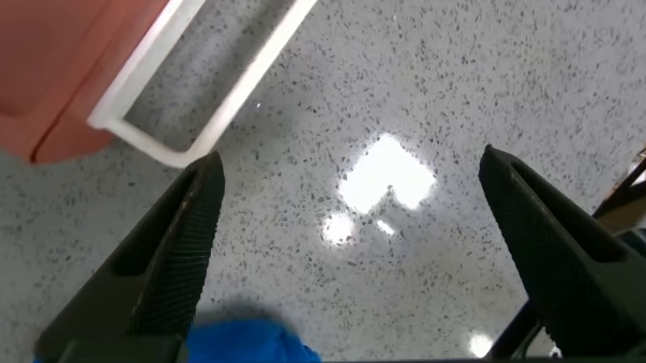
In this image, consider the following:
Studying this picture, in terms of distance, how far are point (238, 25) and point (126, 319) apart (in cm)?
20.5

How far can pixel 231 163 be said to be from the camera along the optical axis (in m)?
0.236

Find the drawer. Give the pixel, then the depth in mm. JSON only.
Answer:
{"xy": [62, 58], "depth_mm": 141}

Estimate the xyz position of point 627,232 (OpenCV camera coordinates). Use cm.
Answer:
(31.8, 5.4, 35.7)

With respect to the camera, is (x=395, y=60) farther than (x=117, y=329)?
Yes

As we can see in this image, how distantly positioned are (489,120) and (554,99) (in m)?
0.062

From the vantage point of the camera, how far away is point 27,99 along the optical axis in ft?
0.460

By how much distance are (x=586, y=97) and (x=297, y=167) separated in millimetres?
247

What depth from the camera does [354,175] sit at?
0.254 m

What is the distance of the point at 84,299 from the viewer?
0.224 feet

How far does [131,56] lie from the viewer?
16.3 centimetres

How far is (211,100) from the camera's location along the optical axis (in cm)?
22.7

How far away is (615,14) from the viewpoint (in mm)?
275

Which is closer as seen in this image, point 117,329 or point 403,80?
point 117,329

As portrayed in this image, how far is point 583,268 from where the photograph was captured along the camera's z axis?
73mm

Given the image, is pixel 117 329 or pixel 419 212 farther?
pixel 419 212

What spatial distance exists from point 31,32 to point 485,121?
278 millimetres

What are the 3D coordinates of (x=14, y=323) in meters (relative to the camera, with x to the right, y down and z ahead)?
(-0.200, 0.092, 0.225)
